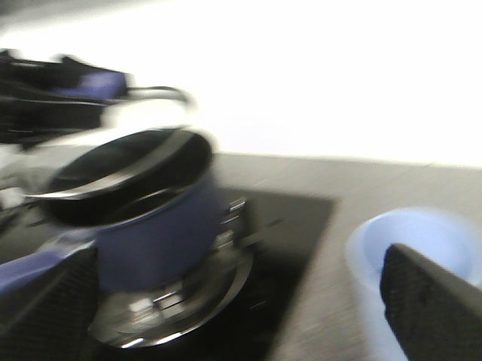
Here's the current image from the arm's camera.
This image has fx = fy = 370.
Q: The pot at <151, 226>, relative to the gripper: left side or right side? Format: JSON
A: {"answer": "left"}
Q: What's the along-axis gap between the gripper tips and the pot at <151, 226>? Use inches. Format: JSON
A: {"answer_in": 6}
